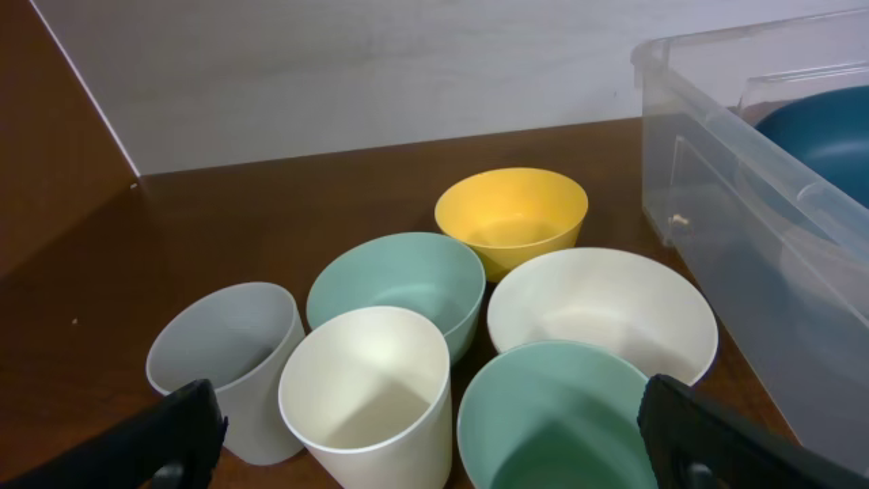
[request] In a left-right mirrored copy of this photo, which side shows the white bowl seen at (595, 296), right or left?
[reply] left
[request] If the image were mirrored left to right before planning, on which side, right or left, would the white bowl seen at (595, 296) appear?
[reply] left
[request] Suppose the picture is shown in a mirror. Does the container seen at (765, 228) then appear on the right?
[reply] no
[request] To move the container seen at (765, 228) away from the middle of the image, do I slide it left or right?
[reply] right
